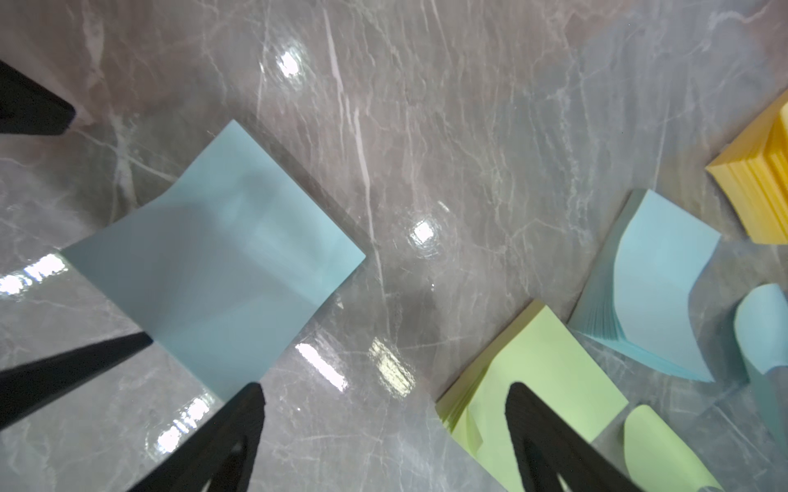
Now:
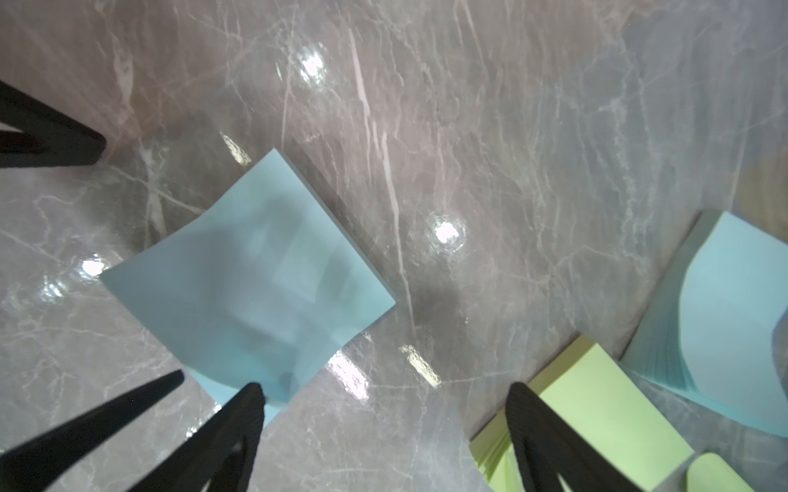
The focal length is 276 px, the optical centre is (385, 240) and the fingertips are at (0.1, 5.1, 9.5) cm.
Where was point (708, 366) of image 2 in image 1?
[639, 327]
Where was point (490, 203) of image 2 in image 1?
[454, 179]
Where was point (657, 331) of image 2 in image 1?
[596, 296]
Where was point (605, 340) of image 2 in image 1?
[555, 305]
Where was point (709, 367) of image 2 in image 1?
[640, 327]
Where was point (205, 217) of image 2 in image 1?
[176, 187]
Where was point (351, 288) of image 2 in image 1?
[324, 254]
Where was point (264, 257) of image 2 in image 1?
[237, 227]
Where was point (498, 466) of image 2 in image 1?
[460, 420]
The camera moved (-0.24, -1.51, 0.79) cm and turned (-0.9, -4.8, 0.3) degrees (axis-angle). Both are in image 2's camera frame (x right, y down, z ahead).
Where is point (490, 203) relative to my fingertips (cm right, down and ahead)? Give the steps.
Same point in image 1: (454, 179)
Lens distortion: small
Without the rotation = (454, 179) rotated by (0.9, 4.8, -0.3) degrees = (479, 172)
Disparity in y = 172 - 203 = -31 px
Pixels from centre = 172 - 240 = -68 px
Depth = (focal length * move down - pixels from centre * move ahead) / disparity = (276 * (-1.51) - (-68) * 0.79) / (-31) = (-416.76 - (-53.72)) / (-31) = -363.04 / (-31) = 11.7 cm
Right of the camera ~ 4.5 cm
Down from the camera ~ -1.4 cm
From the fingertips = (right, down, depth) - fingertips = (4.5, -1.4, 11.7) - (0.1, 5.1, 9.5) = (4.4, -6.5, 2.2) cm
Between the fingers? no
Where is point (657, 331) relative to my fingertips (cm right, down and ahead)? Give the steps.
Same point in image 1: (596, 296)
Lens distortion: small
Without the rotation = (596, 296) rotated by (0.9, 4.8, -0.3) degrees = (635, 294)
Disparity in y = 294 - 331 = -37 px
Pixels from centre = 294 - 240 = 54 px
Depth = (focal length * move down - pixels from centre * move ahead) / disparity = (276 * (-1.51) - 54 * 0.79) / (-37) = (-416.76 - 42.66) / (-37) = -459.42 / (-37) = 12.4 cm
Right of the camera ~ 12.2 cm
Down from the camera ~ 3.9 cm
From the fingertips = (right, down, depth) - fingertips = (12.2, 3.9, 12.4) - (0.1, 5.1, 9.5) = (12.1, -1.2, 2.9) cm
Between the fingers? no
